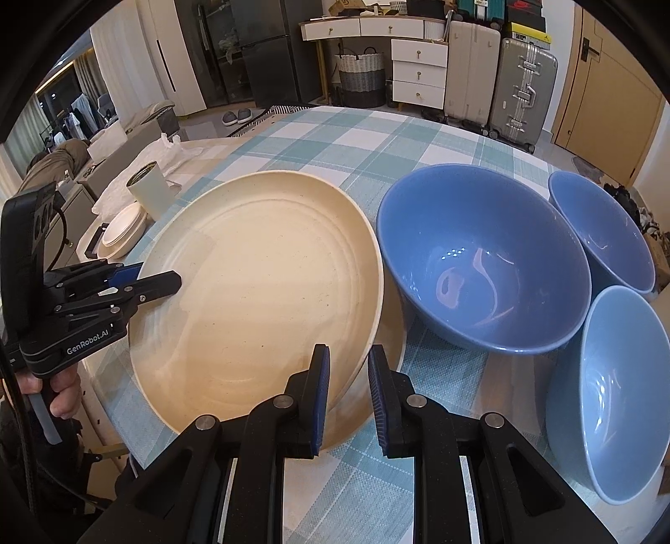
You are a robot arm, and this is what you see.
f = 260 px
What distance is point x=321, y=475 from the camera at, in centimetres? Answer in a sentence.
Seen from the camera, point x=321, y=475 lies at a depth of 17.0 cm.
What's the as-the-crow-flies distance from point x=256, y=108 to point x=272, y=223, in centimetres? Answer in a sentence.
distance from point x=256, y=108 to point x=272, y=223 is roughly 261.2 cm
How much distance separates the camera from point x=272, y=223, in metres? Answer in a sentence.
The depth of point x=272, y=223 is 0.191 m.
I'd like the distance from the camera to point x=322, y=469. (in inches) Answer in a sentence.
The camera sees point x=322, y=469 at a depth of 6.8 in.
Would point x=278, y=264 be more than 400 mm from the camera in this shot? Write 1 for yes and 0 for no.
0
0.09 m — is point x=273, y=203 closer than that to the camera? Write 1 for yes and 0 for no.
0
